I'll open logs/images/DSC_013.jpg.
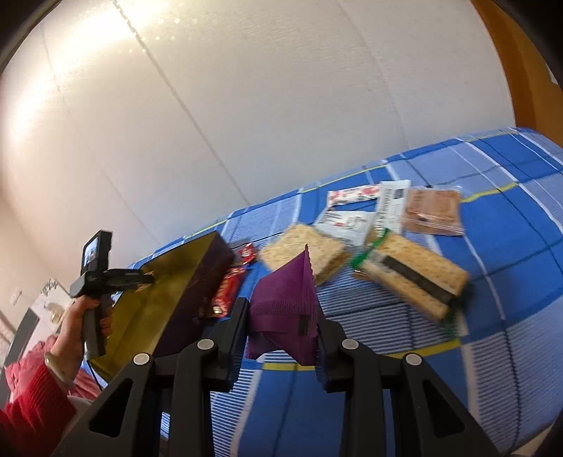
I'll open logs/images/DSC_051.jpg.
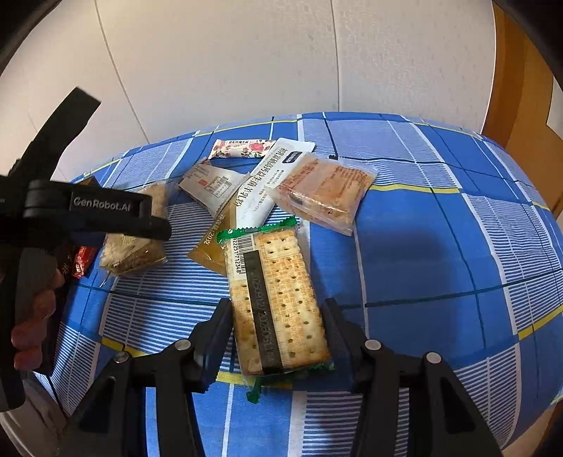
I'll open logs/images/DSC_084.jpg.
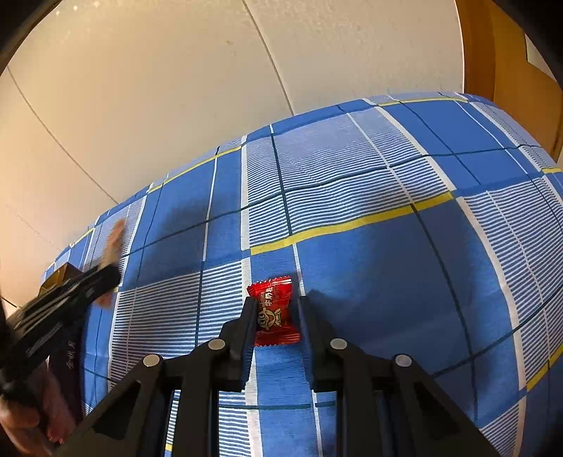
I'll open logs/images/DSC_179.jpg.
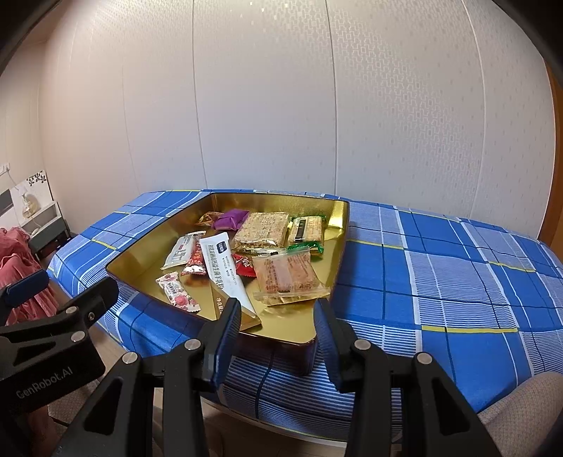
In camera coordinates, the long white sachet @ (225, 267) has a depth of 25.6 centimetres.
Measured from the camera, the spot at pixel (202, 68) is 43.7 centimetres away.
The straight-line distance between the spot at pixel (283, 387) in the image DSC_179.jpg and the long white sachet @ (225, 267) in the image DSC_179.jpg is 15.7 centimetres.
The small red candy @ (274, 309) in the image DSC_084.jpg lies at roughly 11.7 centimetres from the camera.
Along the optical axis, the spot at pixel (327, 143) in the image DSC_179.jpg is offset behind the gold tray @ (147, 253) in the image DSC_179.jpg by 17.7 centimetres.
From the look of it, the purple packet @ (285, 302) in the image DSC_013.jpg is 10.1 centimetres from the camera.
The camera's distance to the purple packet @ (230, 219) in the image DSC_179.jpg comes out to 35.9 centimetres.
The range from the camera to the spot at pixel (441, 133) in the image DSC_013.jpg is 29.8 centimetres.
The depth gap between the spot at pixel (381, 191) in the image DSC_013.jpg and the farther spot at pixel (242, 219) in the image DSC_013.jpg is 18.7 centimetres.
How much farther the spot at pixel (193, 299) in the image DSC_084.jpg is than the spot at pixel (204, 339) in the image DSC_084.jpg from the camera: 2.2 centimetres.
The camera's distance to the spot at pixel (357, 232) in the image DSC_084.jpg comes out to 13.4 centimetres.
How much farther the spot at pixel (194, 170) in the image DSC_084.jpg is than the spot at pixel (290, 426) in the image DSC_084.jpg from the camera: 17.3 centimetres.
